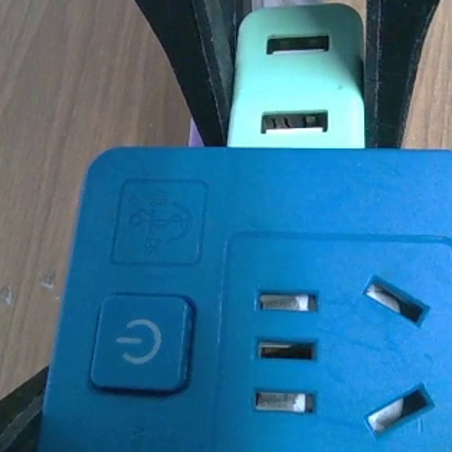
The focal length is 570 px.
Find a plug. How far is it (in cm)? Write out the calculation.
Position in the image: (298, 87)
Edges: (235, 75), (362, 75)
Apparent span = 362 − 235 = 127 px
Real span ≈ 2.4 cm
Distance from the camera = focal length × real span ÷ apparent span = 570 × 2.4 ÷ 127 = 10.8 cm
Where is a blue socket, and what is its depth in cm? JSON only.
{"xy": [272, 330], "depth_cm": 7.4}
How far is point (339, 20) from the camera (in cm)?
11.0
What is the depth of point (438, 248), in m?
0.076
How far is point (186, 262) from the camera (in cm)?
7.8
